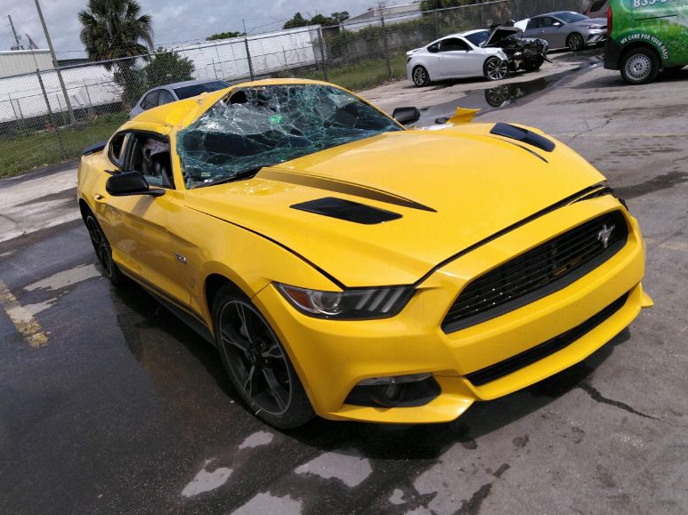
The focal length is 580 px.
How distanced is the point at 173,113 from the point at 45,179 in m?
10.6

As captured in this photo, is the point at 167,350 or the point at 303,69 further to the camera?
the point at 303,69

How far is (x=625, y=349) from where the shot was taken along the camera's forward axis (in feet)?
9.81

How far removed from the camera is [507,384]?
7.68ft

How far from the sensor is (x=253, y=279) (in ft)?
8.25

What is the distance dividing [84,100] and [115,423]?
30.8m

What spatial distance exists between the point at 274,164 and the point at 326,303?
62.7 inches

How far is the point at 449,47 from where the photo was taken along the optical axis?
57.9 feet

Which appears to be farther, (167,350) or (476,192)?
(167,350)

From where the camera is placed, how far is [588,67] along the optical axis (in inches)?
621

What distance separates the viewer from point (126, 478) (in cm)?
268

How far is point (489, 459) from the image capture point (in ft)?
7.91

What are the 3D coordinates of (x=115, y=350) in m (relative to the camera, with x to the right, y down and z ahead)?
(-1.59, 0.65, 4.06)

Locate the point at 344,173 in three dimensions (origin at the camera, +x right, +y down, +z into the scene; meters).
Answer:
(0.00, -0.45, 3.11)

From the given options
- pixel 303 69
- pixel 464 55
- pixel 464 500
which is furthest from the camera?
pixel 303 69

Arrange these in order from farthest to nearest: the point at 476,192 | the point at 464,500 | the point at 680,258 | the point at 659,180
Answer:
1. the point at 659,180
2. the point at 680,258
3. the point at 476,192
4. the point at 464,500

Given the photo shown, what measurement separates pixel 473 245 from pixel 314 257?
642 mm

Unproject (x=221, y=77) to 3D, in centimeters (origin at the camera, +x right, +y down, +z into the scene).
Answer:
(-698, -1022, 3291)

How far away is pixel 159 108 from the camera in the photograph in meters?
4.29

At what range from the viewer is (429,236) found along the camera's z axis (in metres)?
2.35

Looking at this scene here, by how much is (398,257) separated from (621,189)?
4.08 meters

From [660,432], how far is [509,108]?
32.6ft

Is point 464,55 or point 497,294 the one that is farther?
point 464,55
